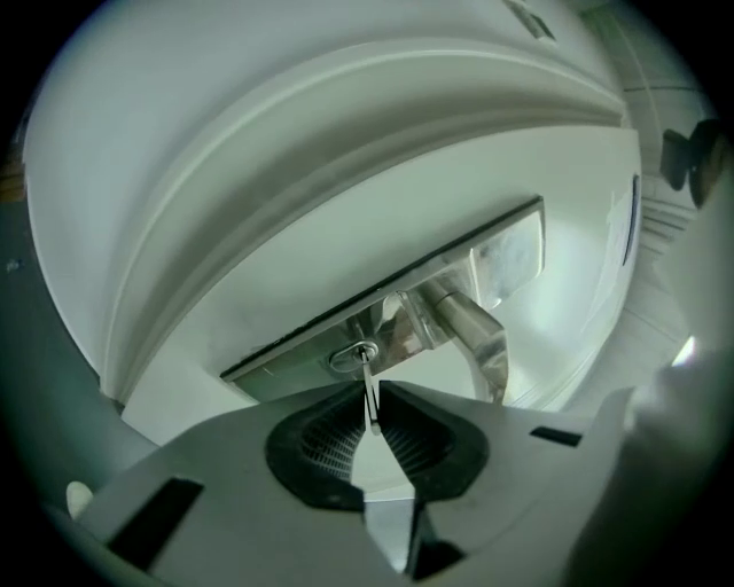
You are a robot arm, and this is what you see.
The estimated depth of the lock cylinder located at 351,358 from the camera is 5.2 inches.
The real-world distance between pixel 293,409 and pixel 426,234 is approximately 4.7 inches.
Between pixel 420,158 and pixel 293,409, the one lying at greater depth is pixel 420,158.
In the comparison between pixel 479,415 and pixel 310,319, the closer to the camera is pixel 479,415.
